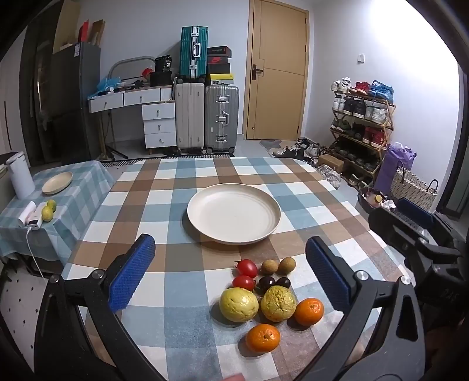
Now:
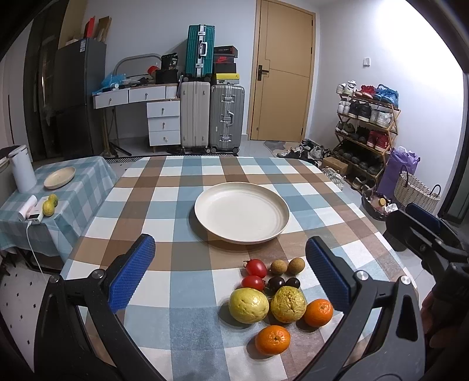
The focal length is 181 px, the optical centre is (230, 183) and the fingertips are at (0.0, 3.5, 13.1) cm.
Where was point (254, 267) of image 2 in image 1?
[245, 267]
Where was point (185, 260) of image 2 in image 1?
[179, 261]
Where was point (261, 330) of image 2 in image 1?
[251, 329]
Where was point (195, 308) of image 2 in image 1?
[188, 307]
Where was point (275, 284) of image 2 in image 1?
[265, 283]
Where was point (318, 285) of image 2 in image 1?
[310, 284]
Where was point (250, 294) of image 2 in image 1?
[239, 294]
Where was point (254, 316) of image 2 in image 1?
[243, 314]
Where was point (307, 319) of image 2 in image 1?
[297, 317]
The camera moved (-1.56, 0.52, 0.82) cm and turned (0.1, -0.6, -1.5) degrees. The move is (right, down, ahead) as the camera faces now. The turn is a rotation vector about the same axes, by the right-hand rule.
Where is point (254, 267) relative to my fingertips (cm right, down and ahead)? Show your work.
Match in image 1: (245, 267)
Lens distortion: too large to triangulate
Estimated depth ≈ 26.9 cm
Right of the camera ≈ 4.0 cm
Down from the camera ≈ 13.7 cm
Offset = (right, down, depth) - fingertips = (4.0, 13.7, 26.9) - (0.0, 3.5, 13.1) = (4.0, 10.2, 13.8) cm
Between the fingers? no
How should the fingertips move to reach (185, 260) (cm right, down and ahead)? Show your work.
Match in image 1: (179, 261)
Lens distortion: small
Corrected for the turn = (179, 261) rotated by (-0.1, 0.6, 1.5) degrees = (179, 260)
Shift in x = 179 - 185 = -6 px, too small to triangulate
Estimated depth ≈ 31.0 cm
Right of the camera ≈ -8.4 cm
Down from the camera ≈ 14.4 cm
Offset = (right, down, depth) - fingertips = (-8.4, 14.4, 31.0) - (0.0, 3.5, 13.1) = (-8.4, 10.9, 17.9) cm
Between the fingers? no
